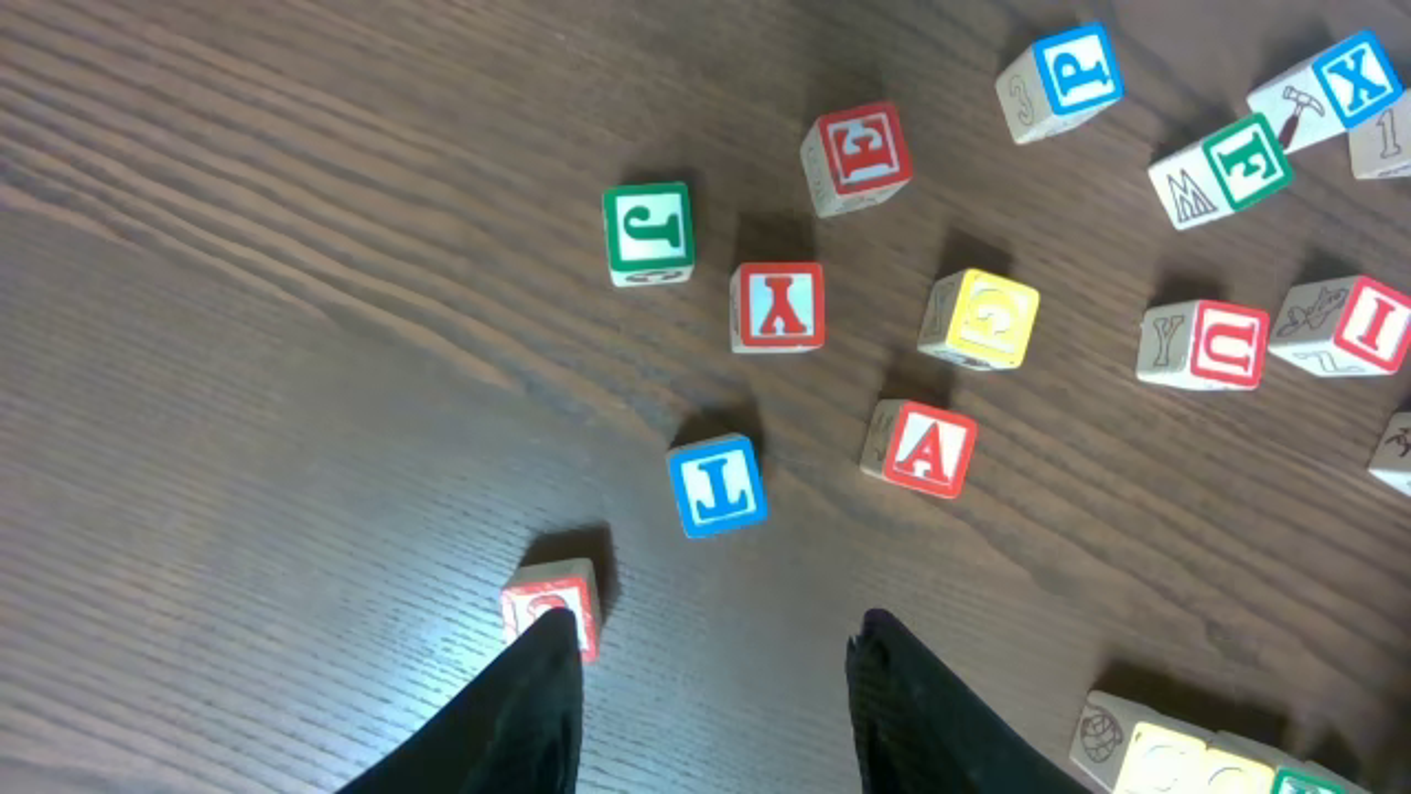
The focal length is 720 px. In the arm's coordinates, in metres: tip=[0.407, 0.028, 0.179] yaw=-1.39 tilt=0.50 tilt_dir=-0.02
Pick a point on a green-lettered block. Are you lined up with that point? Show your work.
Green-lettered block: pixel (644, 208)
Spot straight below the gripper: (654, 498)
Gap right in the picture ≈ -0.006 m
Gap up in the picture ≈ 0.105 m
Picture right, in the arm's axes = (cos(yaw), sin(yaw)) = (cos(-1.39), sin(-1.39)) = (0.180, -0.984)
Picture up, in the arm's axes = (-sin(yaw), cos(yaw)) = (0.984, 0.180)
Move = gap right · picture right + gap up · picture up = -0.006 · (0.180, -0.984) + 0.105 · (0.984, 0.180) = (0.102, 0.025) m
Target = tip + move = (0.407, 0.028) + (0.102, 0.025) = (0.509, 0.053) m
Distance to move = √(0.102² + 0.025²) = 0.105 m
Lined up (within 0.02 m)? 0.105 ≥ 0.02, so no
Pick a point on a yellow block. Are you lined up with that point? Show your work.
Yellow block: pixel (997, 305)
Spot straight below the gripper: (654, 498)
Gap right in the picture ≈ 0.122 m
Gap up in the picture ≈ 0.074 m
Picture right, in the arm's axes = (cos(yaw), sin(yaw)) = (cos(-1.39), sin(-1.39)) = (0.180, -0.984)
Picture up, in the arm's axes = (-sin(yaw), cos(yaw)) = (0.984, 0.180)
Move = gap right · picture right + gap up · picture up = 0.122 · (0.180, -0.984) + 0.074 · (0.984, 0.180) = (0.095, -0.107) m
Target = tip + move = (0.407, 0.028) + (0.095, -0.107) = (0.502, -0.079) m
Distance to move = √(0.095² + (-0.107)²) = 0.143 m
Lined up (within 0.02 m)? 0.143 ≥ 0.02, so no
